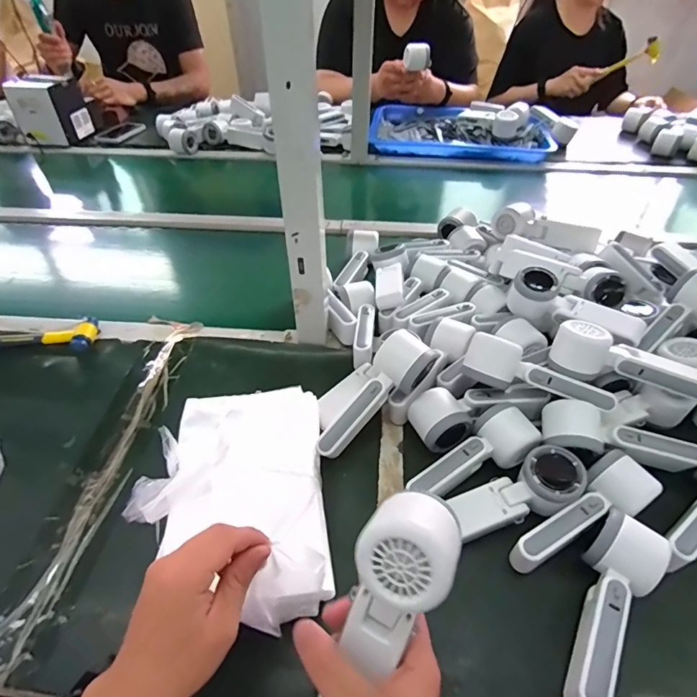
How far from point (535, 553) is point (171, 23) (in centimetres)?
177.9

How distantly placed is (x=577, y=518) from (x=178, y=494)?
0.373 m

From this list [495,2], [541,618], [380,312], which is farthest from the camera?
[495,2]

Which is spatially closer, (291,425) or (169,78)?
(291,425)

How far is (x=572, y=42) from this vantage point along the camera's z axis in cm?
149.7

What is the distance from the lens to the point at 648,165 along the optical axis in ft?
3.647

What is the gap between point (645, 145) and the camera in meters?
1.238

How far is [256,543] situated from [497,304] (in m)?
0.470

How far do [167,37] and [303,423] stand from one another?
1566 mm

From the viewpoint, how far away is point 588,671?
338mm

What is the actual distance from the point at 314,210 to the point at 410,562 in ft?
1.236

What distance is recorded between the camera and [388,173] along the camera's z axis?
115.2cm

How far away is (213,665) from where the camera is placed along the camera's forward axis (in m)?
0.288

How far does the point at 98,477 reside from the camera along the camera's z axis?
49.2 cm

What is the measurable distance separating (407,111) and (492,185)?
0.365 m

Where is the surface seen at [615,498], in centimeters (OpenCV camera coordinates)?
(26.1, 14.6, 43.3)

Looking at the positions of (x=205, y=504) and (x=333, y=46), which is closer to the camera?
(x=205, y=504)

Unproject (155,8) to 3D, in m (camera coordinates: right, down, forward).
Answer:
(-0.610, -1.078, 1.406)

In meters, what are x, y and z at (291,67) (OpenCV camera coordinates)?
(-0.050, -0.250, 0.395)

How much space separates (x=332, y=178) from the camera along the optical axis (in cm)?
116.5

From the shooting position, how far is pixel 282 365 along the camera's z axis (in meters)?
0.599

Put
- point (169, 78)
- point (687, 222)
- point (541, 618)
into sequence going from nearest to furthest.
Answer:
point (541, 618)
point (169, 78)
point (687, 222)
